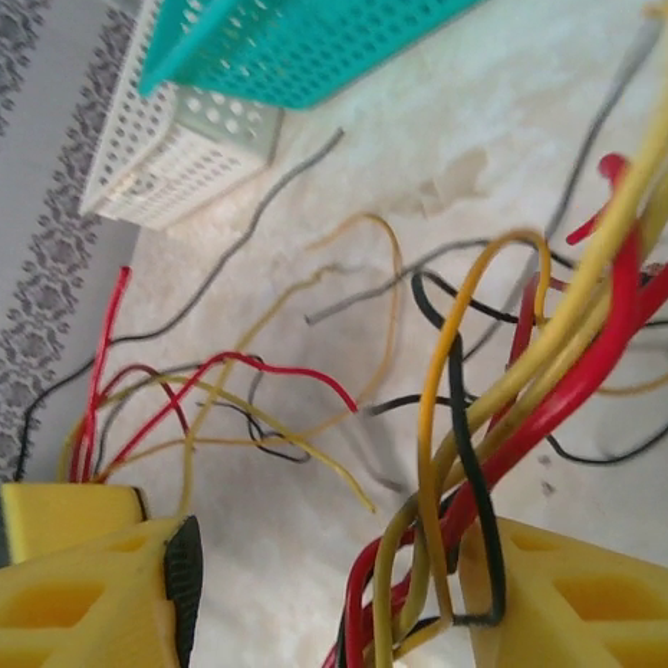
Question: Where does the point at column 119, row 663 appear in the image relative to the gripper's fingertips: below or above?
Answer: Below

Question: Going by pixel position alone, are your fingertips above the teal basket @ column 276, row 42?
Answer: Nope

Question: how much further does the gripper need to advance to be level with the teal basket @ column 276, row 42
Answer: Approximately 269 mm

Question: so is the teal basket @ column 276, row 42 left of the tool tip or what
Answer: Yep

